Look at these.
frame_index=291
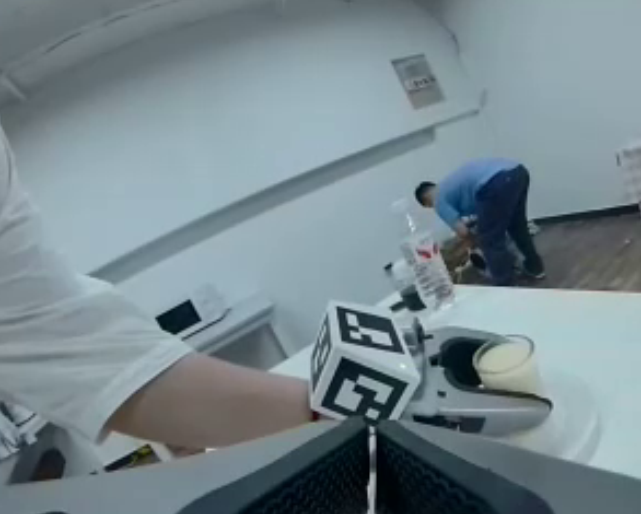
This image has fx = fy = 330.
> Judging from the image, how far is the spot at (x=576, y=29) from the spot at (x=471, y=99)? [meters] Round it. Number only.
1.3
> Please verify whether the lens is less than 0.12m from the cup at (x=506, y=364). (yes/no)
No.
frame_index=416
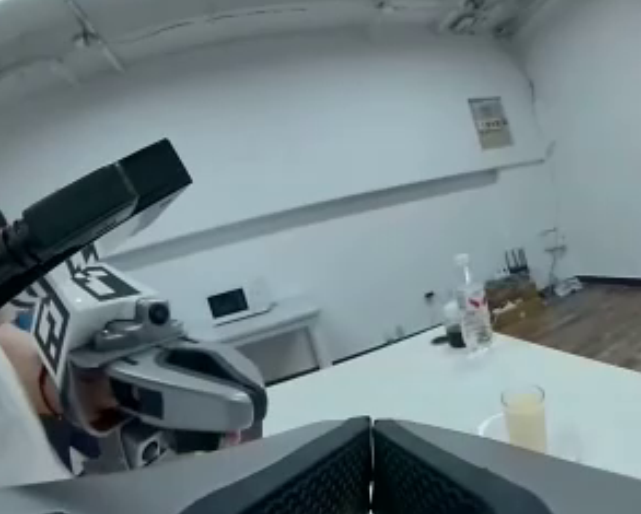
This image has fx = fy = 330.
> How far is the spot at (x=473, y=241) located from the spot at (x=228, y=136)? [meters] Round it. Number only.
2.4
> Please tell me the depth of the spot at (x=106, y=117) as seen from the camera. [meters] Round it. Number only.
2.5
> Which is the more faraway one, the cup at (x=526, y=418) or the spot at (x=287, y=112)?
spot at (x=287, y=112)
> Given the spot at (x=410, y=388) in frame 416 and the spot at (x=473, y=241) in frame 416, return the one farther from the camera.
spot at (x=473, y=241) in frame 416
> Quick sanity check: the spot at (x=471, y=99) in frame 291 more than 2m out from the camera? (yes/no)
Yes.
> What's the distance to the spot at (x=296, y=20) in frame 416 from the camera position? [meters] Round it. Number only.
2.5
